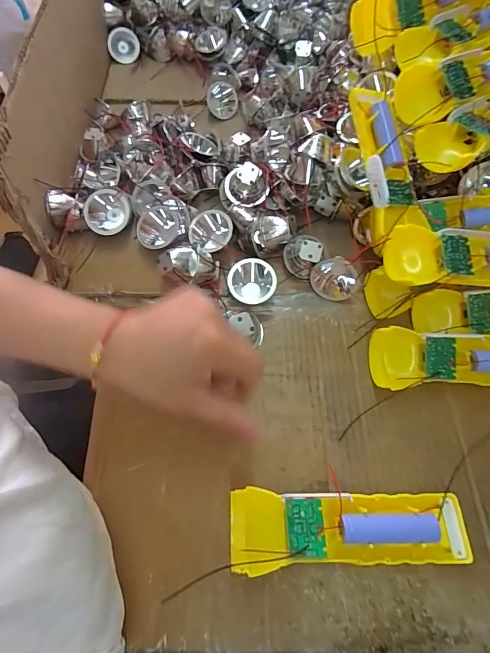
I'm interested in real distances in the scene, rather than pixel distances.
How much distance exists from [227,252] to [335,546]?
0.26m

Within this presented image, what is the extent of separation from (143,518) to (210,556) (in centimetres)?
5.6

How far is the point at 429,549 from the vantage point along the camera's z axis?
28.6 centimetres

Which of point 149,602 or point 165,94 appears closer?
point 149,602

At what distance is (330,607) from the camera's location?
0.932ft

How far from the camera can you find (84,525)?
257 mm

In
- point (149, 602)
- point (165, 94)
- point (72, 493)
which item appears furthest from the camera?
point (165, 94)

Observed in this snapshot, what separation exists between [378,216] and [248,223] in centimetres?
11.7

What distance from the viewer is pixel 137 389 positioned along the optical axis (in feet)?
0.82

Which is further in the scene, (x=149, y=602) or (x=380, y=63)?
(x=380, y=63)

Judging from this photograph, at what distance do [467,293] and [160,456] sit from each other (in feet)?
0.95

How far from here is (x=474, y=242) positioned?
32.1 centimetres

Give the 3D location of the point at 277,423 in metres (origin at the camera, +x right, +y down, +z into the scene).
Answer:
(0.026, 0.078, 0.339)

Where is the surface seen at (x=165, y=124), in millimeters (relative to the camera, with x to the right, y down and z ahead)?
(-87, -223, 412)

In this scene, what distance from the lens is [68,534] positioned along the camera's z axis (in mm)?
237

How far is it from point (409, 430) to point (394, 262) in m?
0.14

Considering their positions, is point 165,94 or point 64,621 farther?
point 165,94

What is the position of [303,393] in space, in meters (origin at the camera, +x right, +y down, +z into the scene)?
(0.050, 0.055, 0.348)

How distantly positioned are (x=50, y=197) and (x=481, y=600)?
464 mm

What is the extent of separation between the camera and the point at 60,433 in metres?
0.35

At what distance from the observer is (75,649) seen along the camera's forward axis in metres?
0.21

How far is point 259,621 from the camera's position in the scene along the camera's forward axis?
282mm

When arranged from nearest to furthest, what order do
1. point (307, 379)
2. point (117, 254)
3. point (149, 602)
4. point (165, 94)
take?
point (149, 602)
point (307, 379)
point (117, 254)
point (165, 94)
